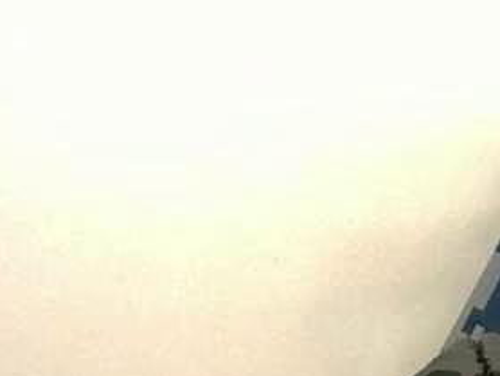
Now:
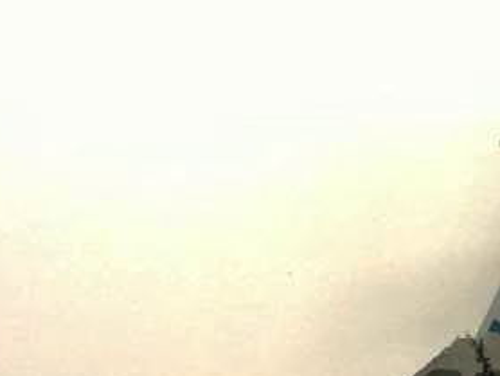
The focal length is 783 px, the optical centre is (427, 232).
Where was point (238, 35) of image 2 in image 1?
[229, 30]
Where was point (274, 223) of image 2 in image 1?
[260, 215]
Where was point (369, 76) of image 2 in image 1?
[358, 74]
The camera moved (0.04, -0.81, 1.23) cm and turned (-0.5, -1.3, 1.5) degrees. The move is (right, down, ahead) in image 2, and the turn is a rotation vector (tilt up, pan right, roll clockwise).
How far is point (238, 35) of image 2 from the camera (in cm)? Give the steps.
In image 1: (229, 30)
Lens distortion: small
With the camera's turn undone = (229, 30) rotated by (0.5, 1.3, -1.5) degrees = (242, 29)
Disparity in y = 29 - 35 = -6 px, too small to triangulate
Depth ≈ 63.0 cm
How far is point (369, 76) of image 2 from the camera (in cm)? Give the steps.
In image 1: (358, 74)
Lens distortion: small
With the camera's turn undone = (358, 74) rotated by (0.5, 1.3, -1.5) degrees = (372, 69)
Disparity in y = 69 - 76 = -7 px, too small to triangulate
Depth ≈ 60.9 cm
